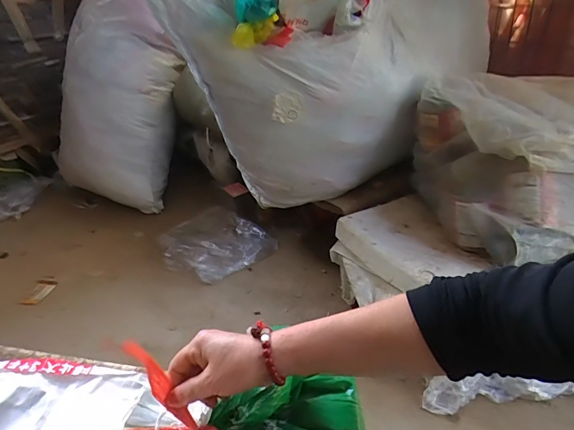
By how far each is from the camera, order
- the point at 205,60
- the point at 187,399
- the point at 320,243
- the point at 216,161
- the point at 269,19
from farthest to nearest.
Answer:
the point at 216,161 > the point at 320,243 > the point at 205,60 > the point at 269,19 > the point at 187,399

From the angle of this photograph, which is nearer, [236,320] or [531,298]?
[531,298]

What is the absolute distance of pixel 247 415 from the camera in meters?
0.37

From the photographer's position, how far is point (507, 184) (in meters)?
0.82

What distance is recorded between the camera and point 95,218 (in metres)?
1.70

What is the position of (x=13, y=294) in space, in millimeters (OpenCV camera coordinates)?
(-898, 263, 1289)

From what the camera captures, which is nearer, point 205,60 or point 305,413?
point 305,413

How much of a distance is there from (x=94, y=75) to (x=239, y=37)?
93.6 cm

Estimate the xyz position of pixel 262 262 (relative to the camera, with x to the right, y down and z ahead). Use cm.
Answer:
(-8.0, 15.7, 130.9)

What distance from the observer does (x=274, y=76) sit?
33.79 inches

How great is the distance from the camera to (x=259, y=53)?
2.743ft

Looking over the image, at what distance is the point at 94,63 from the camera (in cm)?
148.2

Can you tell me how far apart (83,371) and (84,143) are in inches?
45.71

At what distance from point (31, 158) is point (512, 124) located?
6.620 feet

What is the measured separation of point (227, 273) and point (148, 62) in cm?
95.6

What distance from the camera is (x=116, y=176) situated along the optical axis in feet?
5.26

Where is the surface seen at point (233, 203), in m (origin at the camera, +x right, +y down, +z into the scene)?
(-0.212, -0.046, 1.542)

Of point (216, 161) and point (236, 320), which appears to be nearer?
point (236, 320)

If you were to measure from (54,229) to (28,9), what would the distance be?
3.162ft

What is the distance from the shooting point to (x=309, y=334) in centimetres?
35.5

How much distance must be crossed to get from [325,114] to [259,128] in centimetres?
16.7

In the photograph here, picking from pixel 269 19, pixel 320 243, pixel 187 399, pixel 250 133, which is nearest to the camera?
pixel 187 399

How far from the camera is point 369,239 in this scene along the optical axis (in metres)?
0.93
